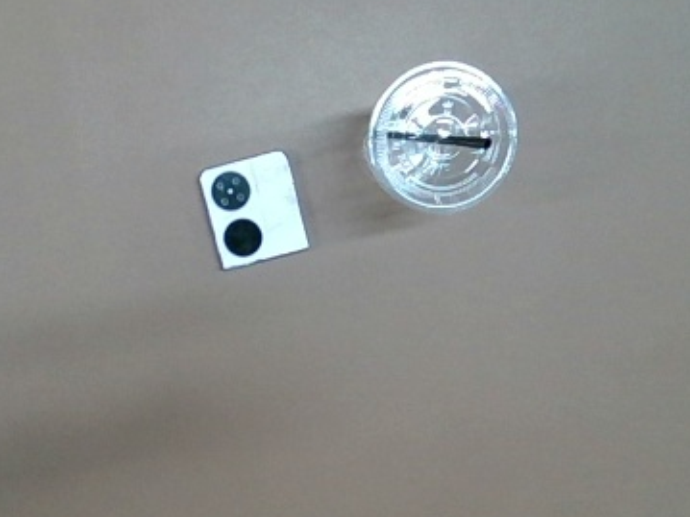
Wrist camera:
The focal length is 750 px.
[request] I'm wondering how far the surface at (631, 50) is from the surface at (439, 354). (Unit: cm)
[reply] Approx. 30.1 cm.
[request] So how far is the surface at (310, 250) from the surface at (421, 277)? (Unit: cm)
[reply] Approx. 9.9 cm.
[request] From the camera, how far is the surface at (385, 266)? (Unit: cm)
[reply] Approx. 65.0 cm.
[request] Say the depth of the surface at (439, 354). (Unit: cm)
[reply] Approx. 66.5 cm.
[request] Does the gap between the lens and the surface at (631, 50) exceed 100 cm?
[reply] No.
[request] how far away is the surface at (318, 329) from the camera in this shot
(Unit: cm)
[reply] Approx. 64.8 cm.
